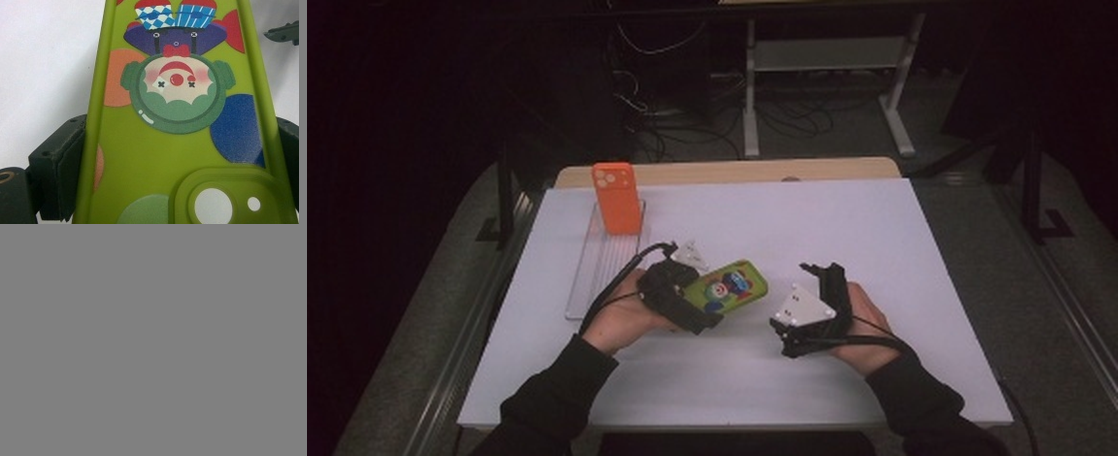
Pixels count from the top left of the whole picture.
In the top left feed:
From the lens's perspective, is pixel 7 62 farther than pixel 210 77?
Yes

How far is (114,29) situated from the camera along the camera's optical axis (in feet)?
0.313

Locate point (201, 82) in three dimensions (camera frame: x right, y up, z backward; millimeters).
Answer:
(20, 11, -82)

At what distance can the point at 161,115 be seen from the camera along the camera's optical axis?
7.8cm

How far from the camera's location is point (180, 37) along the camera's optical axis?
91 mm

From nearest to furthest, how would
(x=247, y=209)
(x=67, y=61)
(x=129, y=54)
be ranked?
(x=247, y=209)
(x=129, y=54)
(x=67, y=61)

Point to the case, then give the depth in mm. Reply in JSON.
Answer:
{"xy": [180, 137], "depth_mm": 74}

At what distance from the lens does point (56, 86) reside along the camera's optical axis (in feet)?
0.618

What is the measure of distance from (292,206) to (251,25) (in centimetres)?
7.2

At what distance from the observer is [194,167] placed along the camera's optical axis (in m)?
0.070

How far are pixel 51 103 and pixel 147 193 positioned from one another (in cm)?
14.5

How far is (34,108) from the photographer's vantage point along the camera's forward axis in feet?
0.597

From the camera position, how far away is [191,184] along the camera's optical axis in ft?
0.221

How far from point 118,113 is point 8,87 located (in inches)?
6.21

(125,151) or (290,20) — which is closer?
(125,151)

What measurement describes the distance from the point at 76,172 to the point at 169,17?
7.5 cm

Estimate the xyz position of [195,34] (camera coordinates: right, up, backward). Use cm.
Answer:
(2.0, 3.4, -9.1)

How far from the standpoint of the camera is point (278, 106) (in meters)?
0.181
